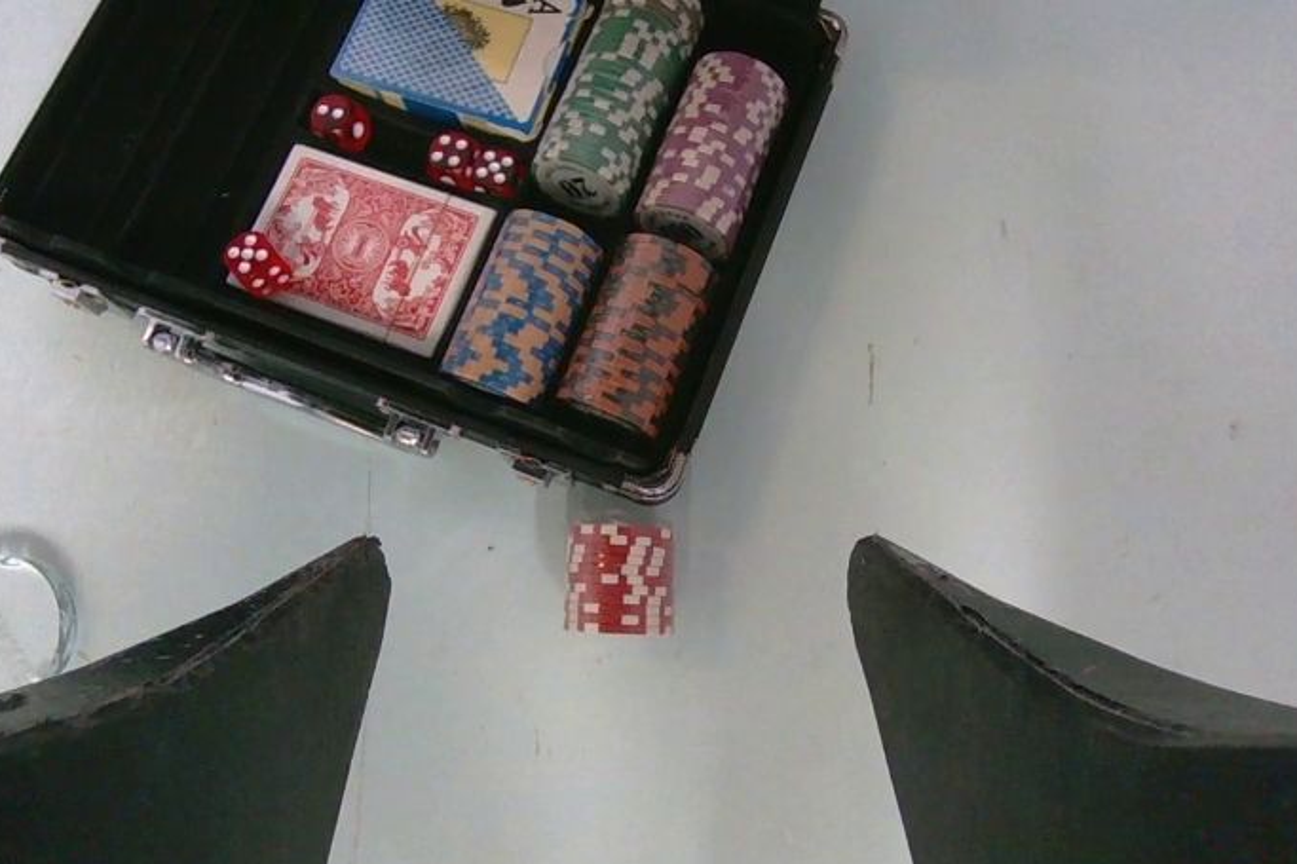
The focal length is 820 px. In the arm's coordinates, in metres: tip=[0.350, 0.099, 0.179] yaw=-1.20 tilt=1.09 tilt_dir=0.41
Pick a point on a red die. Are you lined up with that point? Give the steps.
Red die: pixel (255, 261)
Spot straight below the gripper: (651, 589)
Gap right in the image ≈ -0.143 m
Gap up in the image ≈ 0.121 m
Image right, in the arm's axes = (cos(yaw), sin(yaw)) = (cos(-1.20), sin(-1.20)) = (0.362, -0.932)
Image up, in the arm's axes = (-sin(yaw), cos(yaw)) = (0.932, 0.362)
Move = gap right × image right + gap up × image up = -0.143 × (0.362, -0.932) + 0.121 × (0.932, 0.362) = (0.061, 0.177) m
Goal = tip + move = (0.350, 0.099) + (0.061, 0.177) = (0.411, 0.276) m
Distance to move = √(0.061² + 0.177²) = 0.187 m
Lined up (within 0.02 m)? 0.187 ≥ 0.02, so no
